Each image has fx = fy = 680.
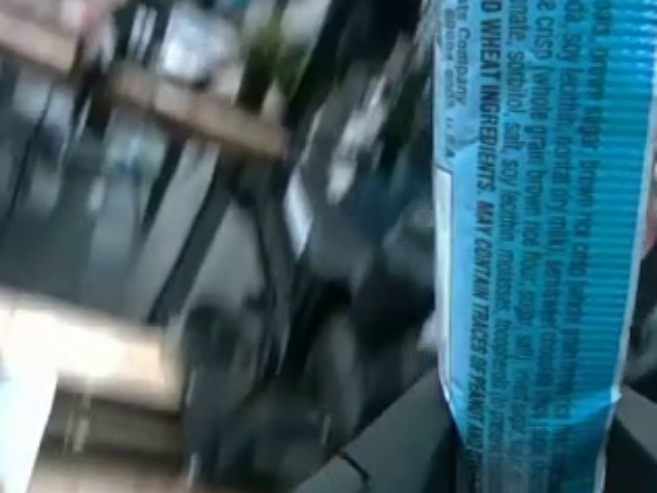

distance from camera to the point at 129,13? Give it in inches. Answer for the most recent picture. 61.6 inches
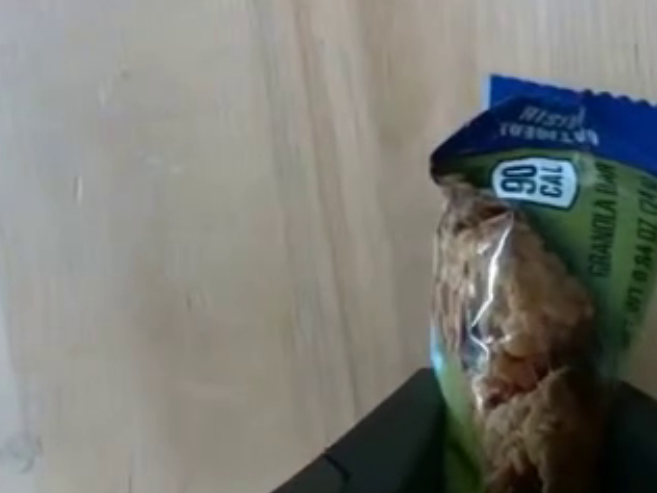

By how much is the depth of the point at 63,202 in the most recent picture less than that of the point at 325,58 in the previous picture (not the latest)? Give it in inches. 65.2 inches
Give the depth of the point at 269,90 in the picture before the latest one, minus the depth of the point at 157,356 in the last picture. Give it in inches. 65.9 inches
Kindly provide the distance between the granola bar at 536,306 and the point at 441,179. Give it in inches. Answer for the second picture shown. 0.7 inches
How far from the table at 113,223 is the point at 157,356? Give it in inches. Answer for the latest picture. 0.8 inches
